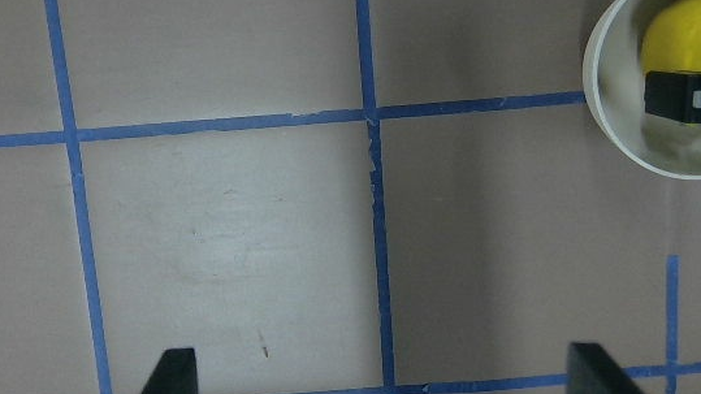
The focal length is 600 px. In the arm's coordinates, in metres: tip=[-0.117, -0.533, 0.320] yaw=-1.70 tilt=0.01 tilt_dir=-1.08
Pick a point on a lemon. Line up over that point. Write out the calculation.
Lemon: pixel (696, 35)
Going straight down, the gripper lands at: (345, 169)
Error right in the image ≈ 0.244 m
Error up in the image ≈ 0.097 m
Image right, in the arm's axes = (cos(yaw), sin(yaw)) = (cos(-1.70), sin(-1.70)) = (-0.129, -0.992)
Image up, in the arm's axes = (-sin(yaw), cos(yaw)) = (0.992, -0.129)
Move = error right × image right + error up × image up = 0.244 × (-0.129, -0.992) + 0.097 × (0.992, -0.129) = (0.065, -0.255) m
Target = tip + move = (-0.117, -0.533) + (0.065, -0.255) = (-0.052, -0.788) m
Distance to move = √(0.065² + (-0.255)²) = 0.263 m
Lined up before moving (within 0.02 m)? 0.263 ≥ 0.02, so no
